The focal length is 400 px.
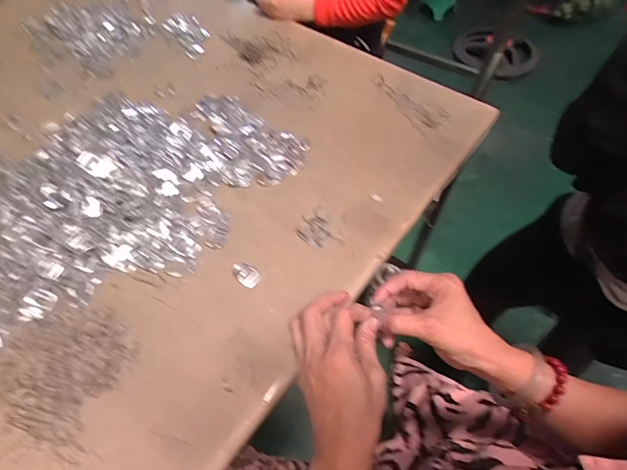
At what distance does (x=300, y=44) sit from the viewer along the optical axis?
2.934 ft

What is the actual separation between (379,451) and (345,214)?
355 millimetres

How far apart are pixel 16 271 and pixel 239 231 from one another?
315 mm

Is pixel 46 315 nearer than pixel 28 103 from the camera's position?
Yes

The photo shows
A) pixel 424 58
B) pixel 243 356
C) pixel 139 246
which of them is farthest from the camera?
pixel 424 58

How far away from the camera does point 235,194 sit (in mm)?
661

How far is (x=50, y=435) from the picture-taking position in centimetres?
46.2

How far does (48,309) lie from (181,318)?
0.588 ft

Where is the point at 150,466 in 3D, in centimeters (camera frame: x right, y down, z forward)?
(-18.1, 25.8, 44.8)

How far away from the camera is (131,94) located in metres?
0.801

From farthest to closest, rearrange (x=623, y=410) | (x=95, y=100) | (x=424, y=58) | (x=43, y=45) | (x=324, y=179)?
(x=424, y=58)
(x=43, y=45)
(x=95, y=100)
(x=324, y=179)
(x=623, y=410)

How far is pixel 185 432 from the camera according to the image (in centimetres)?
47.0

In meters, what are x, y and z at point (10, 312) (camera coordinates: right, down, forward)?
(-0.407, 0.105, 0.540)

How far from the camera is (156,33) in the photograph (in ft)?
3.033

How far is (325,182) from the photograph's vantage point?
2.218 ft

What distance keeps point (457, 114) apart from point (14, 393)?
0.839 meters

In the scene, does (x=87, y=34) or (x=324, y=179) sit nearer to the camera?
(x=324, y=179)

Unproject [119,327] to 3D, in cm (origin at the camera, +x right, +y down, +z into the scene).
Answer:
(-25.6, 12.2, 53.2)

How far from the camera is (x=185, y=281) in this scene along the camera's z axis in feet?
1.889

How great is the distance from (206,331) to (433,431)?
35.0 centimetres

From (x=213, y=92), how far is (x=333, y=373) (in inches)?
26.80

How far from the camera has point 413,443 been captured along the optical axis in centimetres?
57.1

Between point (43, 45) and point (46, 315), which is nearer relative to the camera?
point (46, 315)
